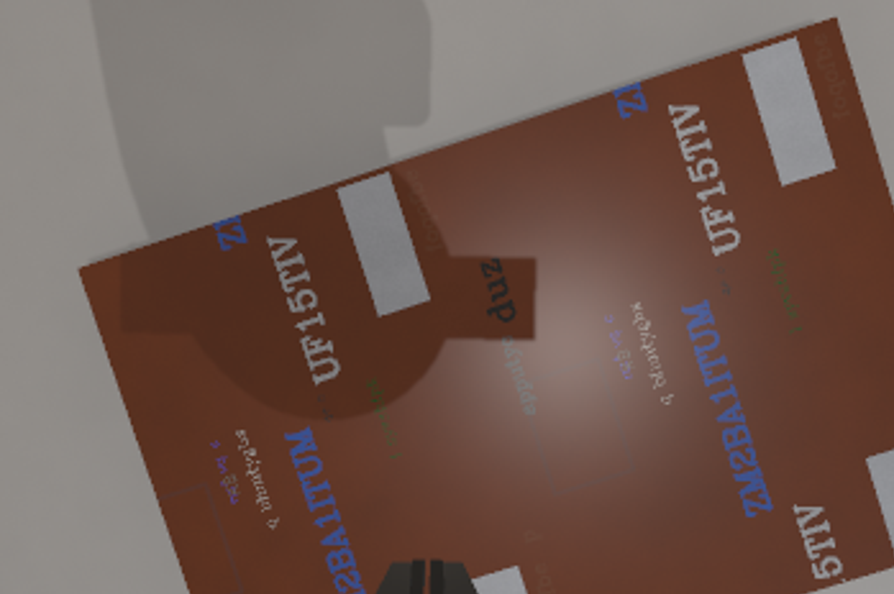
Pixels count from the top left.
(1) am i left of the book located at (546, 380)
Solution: Yes
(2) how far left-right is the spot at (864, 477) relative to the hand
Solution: 12.6 cm to the right
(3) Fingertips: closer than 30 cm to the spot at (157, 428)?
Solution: Yes
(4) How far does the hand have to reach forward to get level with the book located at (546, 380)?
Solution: 14.0 cm
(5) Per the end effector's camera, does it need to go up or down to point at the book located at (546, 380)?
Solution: Up
